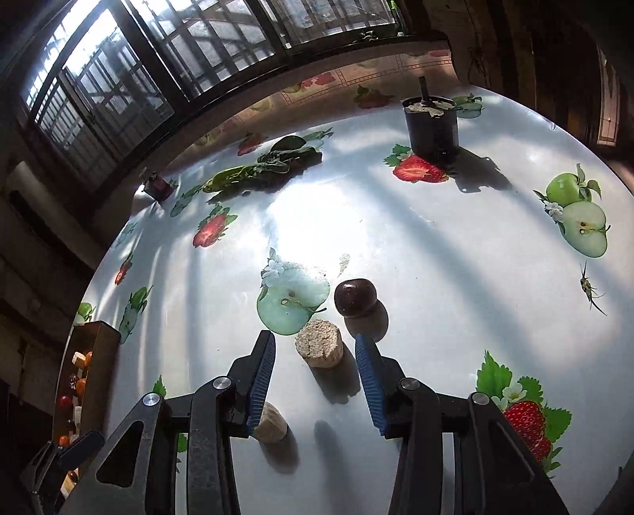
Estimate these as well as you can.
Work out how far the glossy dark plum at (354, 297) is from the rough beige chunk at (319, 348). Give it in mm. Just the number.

37

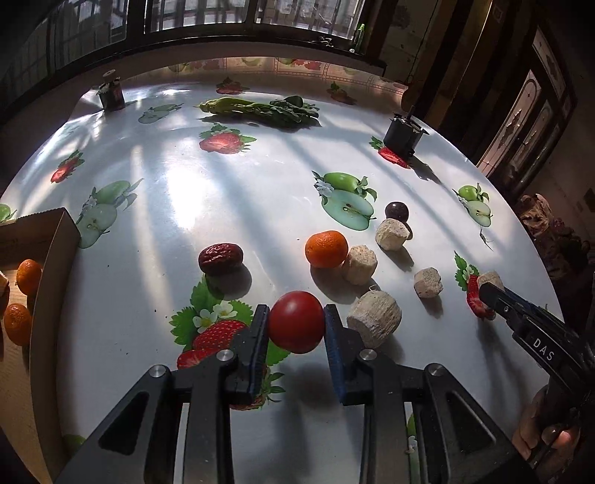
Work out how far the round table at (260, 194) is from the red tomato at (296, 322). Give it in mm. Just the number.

147

